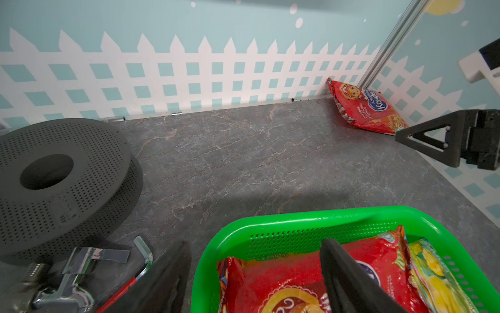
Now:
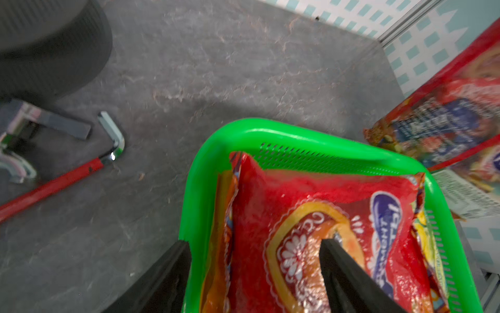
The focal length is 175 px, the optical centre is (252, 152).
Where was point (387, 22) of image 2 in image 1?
[355, 79]
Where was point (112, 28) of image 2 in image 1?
[142, 169]
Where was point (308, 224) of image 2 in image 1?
[280, 311]
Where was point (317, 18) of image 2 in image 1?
[293, 99]
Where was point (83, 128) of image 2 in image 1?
[125, 253]
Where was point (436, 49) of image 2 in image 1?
[407, 86]
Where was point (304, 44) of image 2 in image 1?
[285, 124]
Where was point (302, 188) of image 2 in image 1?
[274, 278]
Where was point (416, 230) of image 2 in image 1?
[415, 288]
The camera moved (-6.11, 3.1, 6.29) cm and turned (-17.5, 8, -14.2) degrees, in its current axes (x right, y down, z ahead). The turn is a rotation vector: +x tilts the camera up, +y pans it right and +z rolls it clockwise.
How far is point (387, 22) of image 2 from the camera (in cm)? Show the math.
Same point in image 1: (355, 79)
Lens distortion: small, but non-square pixels can throw off triangulation
Depth by eye ≈ 59.0 cm
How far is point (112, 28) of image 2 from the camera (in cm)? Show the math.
Same point in image 1: (142, 169)
Lens distortion: small, but non-square pixels can throw off triangulation
Depth by eye ≈ 23.6 cm
